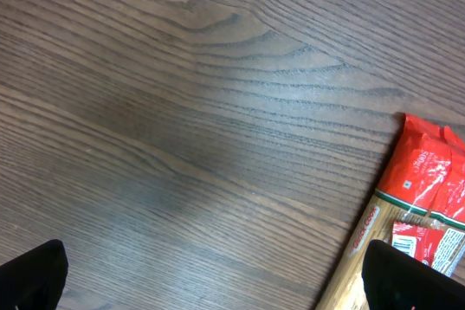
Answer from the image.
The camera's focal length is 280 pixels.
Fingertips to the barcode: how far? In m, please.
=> approx 0.193 meters
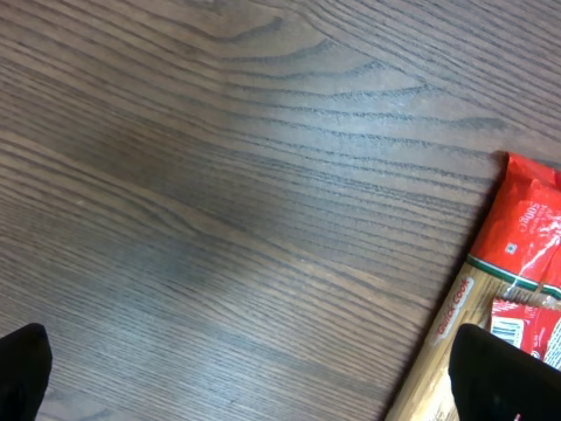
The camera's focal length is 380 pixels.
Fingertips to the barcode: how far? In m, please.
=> approx 0.192 meters
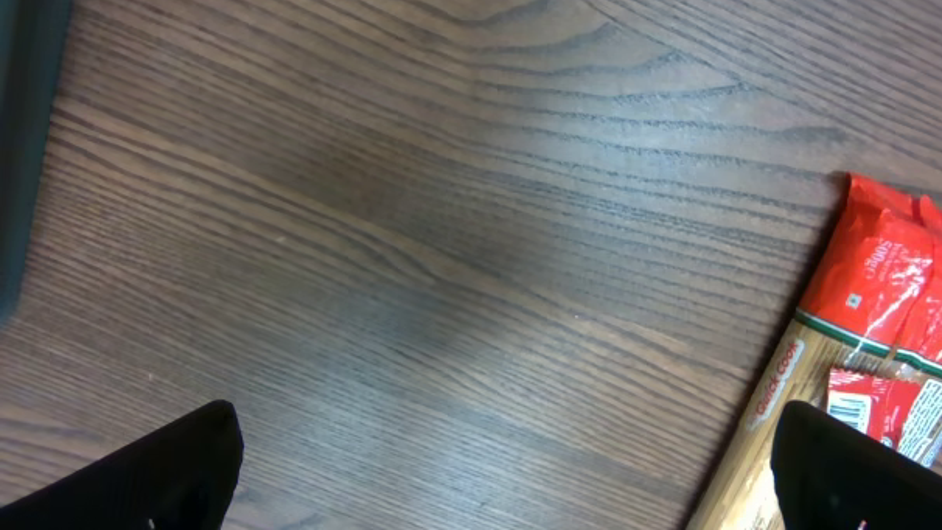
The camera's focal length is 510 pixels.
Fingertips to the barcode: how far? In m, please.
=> approx 0.192 meters
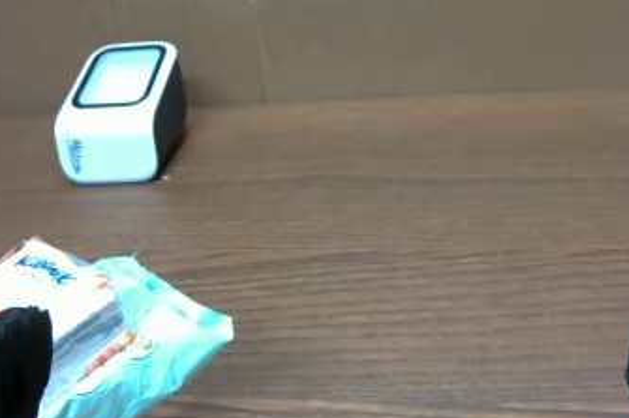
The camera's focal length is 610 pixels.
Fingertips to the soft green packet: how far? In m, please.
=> approx 0.128 meters
